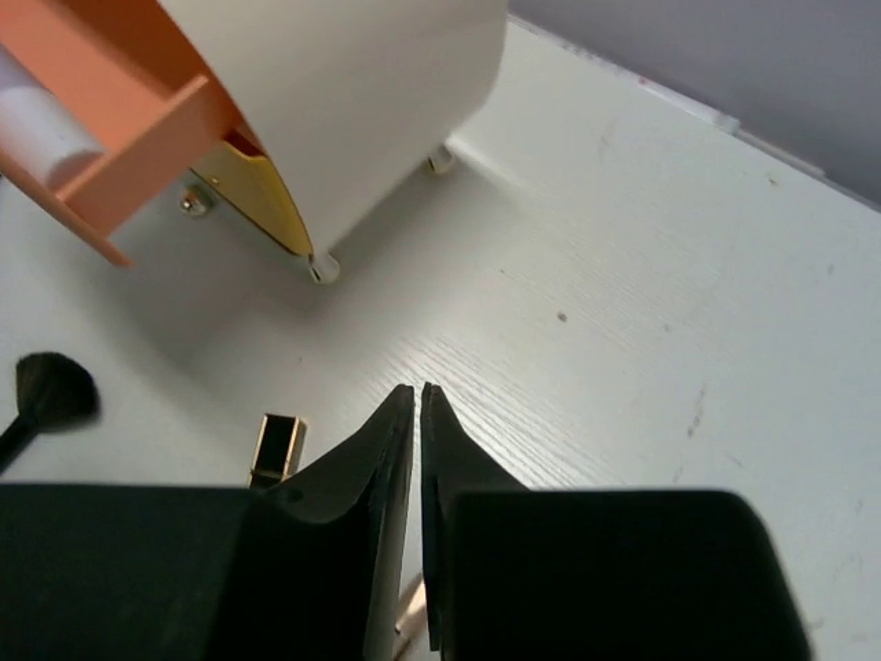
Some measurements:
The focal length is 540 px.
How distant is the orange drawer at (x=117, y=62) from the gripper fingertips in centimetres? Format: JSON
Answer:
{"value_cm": 23.5}
